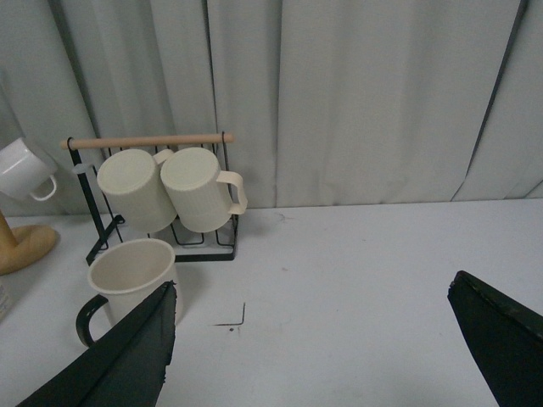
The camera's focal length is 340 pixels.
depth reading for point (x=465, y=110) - 52.6 cm
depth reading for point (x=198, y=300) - 44.9 cm
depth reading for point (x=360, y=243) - 54.7 cm
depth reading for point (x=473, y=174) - 60.5 cm
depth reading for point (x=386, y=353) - 37.4 cm
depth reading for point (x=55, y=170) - 52.5 cm
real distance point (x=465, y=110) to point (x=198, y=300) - 49.4 cm
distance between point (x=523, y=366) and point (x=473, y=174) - 62.2 cm
